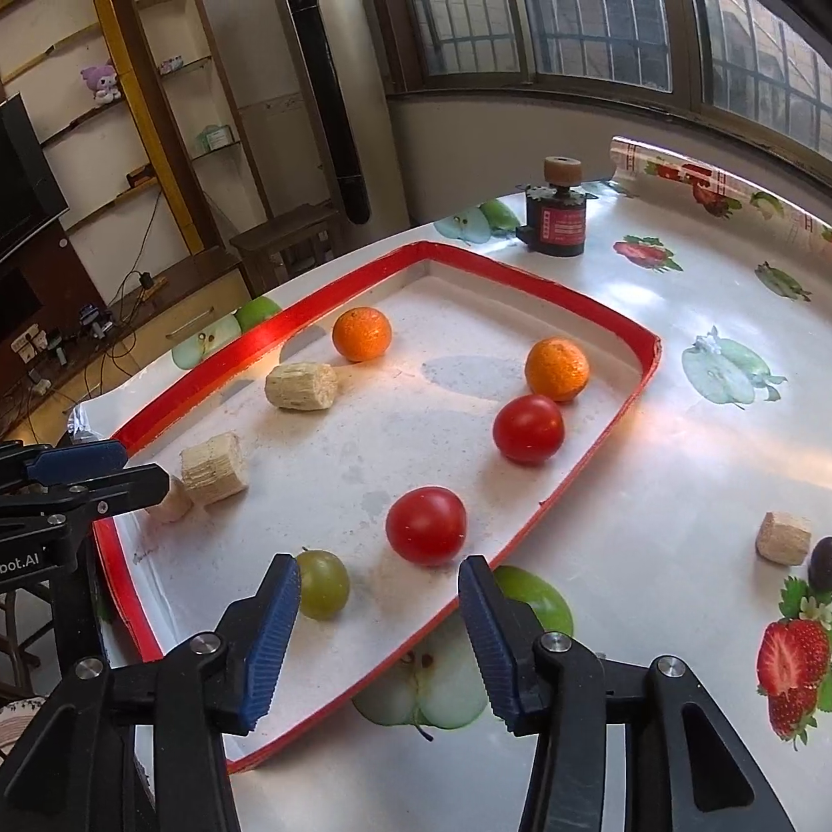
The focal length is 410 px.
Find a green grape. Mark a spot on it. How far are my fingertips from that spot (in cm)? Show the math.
Where the fingertips would meet: at (379, 572), depth ≈ 12.9 cm
Green grape: at (323, 584), depth ≈ 15.0 cm
Forward = object depth - fingertip depth = 15.0 - 12.9 = 2.1 cm
Right of the fingertips ≈ -2.1 cm
Down from the fingertips ≈ 1.1 cm
Total distance = √(forward² + right² + down²) = √(2.1² + (-2.1)² + 1.1²) = 3.2 cm
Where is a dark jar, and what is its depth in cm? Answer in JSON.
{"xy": [555, 223], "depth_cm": 28.9}
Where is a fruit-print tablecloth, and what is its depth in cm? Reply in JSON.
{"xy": [699, 467], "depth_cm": 16.8}
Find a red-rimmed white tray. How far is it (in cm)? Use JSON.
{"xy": [455, 445], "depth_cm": 20.4}
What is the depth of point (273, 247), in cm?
127.8
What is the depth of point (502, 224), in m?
0.34
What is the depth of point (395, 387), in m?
0.24
